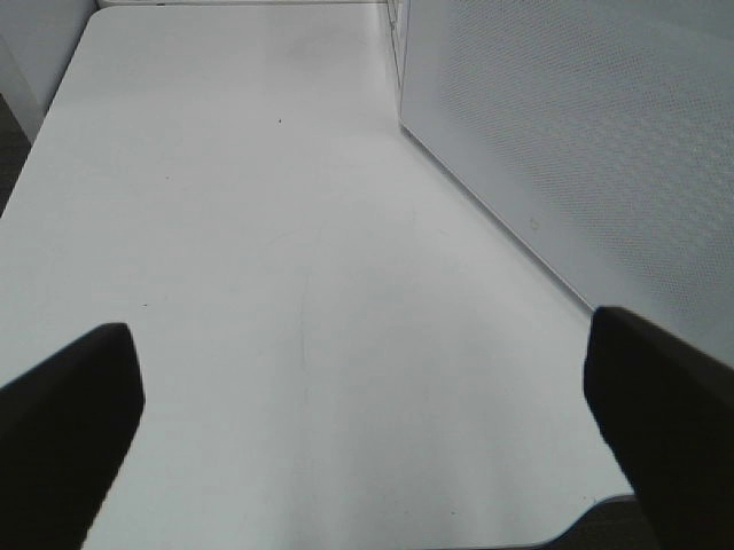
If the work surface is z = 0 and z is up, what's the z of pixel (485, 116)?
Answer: It's 87 mm up.
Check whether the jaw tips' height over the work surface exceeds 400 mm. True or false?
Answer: false
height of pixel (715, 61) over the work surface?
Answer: It's 206 mm up.
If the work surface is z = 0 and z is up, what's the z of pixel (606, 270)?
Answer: It's 56 mm up.
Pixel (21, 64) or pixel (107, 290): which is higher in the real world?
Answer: Pixel (21, 64) is higher.
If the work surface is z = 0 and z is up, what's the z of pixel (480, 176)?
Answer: Its height is 33 mm.
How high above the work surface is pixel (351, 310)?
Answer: Its height is 0 mm.
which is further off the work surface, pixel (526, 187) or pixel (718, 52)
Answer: It's pixel (718, 52).
